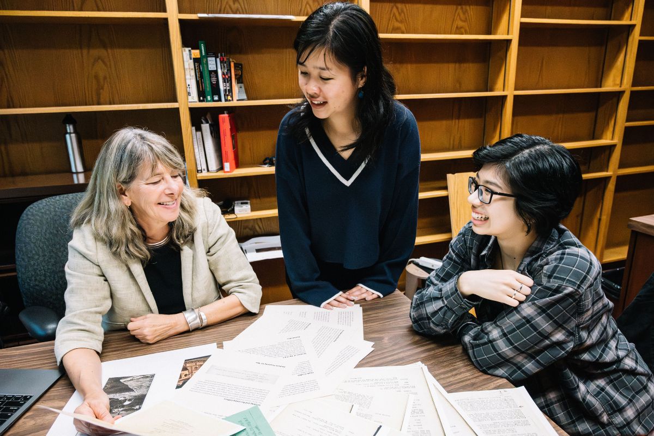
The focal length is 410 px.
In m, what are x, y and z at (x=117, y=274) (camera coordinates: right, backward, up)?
(-0.61, -1.18, -0.16)

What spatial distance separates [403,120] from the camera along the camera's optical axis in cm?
130

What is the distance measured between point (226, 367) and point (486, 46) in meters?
2.95

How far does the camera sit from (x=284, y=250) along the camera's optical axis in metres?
1.38

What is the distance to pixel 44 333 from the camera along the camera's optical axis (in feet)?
4.00

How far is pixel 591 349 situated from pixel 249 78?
233 centimetres

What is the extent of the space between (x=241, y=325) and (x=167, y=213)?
41cm

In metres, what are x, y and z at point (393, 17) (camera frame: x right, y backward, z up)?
(0.46, -2.79, 1.38)

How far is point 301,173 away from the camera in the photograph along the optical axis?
133cm

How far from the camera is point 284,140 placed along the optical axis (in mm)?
1322

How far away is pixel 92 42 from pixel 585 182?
381cm

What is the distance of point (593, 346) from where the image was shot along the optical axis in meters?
0.98

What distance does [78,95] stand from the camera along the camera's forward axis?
94.5 inches

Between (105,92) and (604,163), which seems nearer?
(105,92)

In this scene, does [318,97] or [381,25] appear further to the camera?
[381,25]

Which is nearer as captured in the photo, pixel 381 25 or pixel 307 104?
pixel 307 104

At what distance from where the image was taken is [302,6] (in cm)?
259

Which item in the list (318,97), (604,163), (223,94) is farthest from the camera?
(604,163)

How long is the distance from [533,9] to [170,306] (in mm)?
3231

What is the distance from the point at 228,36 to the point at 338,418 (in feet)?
7.74

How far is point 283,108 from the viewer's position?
9.00ft

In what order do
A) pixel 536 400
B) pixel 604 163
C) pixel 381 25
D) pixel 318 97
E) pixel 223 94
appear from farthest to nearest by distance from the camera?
pixel 604 163 → pixel 381 25 → pixel 223 94 → pixel 318 97 → pixel 536 400

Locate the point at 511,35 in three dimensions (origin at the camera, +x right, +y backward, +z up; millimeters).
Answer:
(1243, -2738, 1228)
